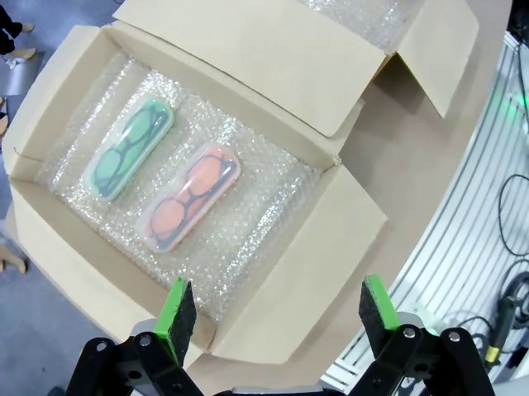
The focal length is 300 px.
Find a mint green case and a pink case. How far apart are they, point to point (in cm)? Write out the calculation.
Mint green case: at (129, 148), depth ≈ 38.0 cm
Pink case: at (191, 197), depth ≈ 40.2 cm
Offset across the image ≈ 11.0 cm
Depth offset = 40.2 − 38.0 = 2.2 cm
Distance = √(offset across the image² + depth offset²) = √(11.0² + 2.2²) = 11.2 cm
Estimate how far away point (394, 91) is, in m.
0.410
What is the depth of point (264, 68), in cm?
31.9
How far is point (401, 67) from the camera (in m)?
0.413
